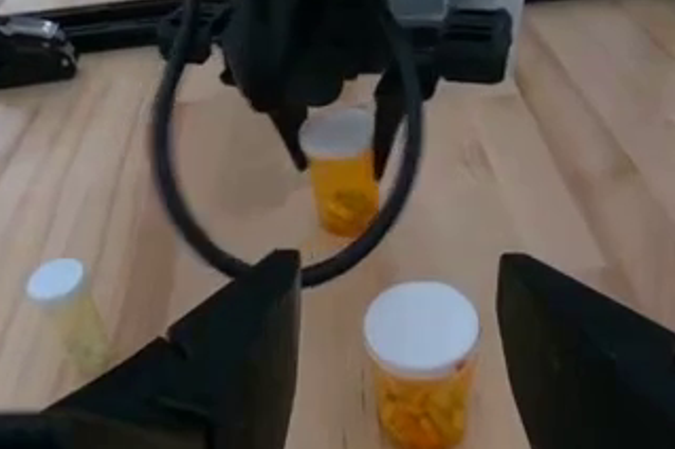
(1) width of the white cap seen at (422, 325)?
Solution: 4.5 cm.
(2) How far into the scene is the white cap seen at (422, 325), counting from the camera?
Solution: 27.1 cm.
